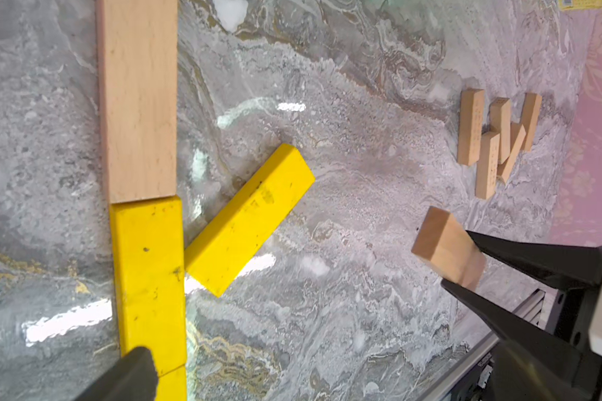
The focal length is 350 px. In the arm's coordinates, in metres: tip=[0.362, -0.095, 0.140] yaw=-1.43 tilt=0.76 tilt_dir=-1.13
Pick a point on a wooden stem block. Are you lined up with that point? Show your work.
Wooden stem block: pixel (138, 87)
Spot straight below the gripper: (176, 223)
Gap right in the picture ≈ -0.009 m
Gap up in the picture ≈ 0.063 m
Picture right, in the arm's axes = (cos(yaw), sin(yaw)) = (cos(-1.43), sin(-1.43)) = (0.140, -0.990)
Picture up, in the arm's axes = (-sin(yaw), cos(yaw)) = (0.990, 0.140)
Move = gap right × picture right + gap up × picture up = -0.009 × (0.140, -0.990) + 0.063 × (0.990, 0.140) = (0.061, 0.018) m
New position = tip + move = (0.362, -0.095) + (0.061, 0.018) = (0.423, -0.077) m
Length of the move = √(0.061² + 0.018²) = 0.064 m
Lined up (within 0.02 m)? 0.064 ≥ 0.02, so no
